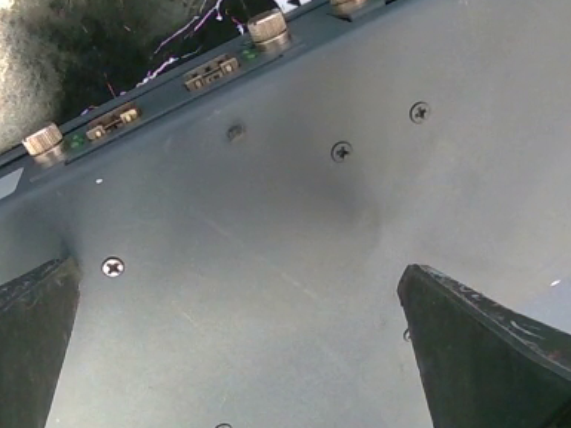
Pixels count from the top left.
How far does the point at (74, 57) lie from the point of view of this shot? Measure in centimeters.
around 16.9 cm

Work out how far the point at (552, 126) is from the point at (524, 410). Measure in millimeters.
around 105 mm

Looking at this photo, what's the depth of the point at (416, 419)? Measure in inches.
around 8.1 in

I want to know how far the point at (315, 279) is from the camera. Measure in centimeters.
around 17.0 cm

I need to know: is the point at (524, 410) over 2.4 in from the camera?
yes

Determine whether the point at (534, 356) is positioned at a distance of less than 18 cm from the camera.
yes

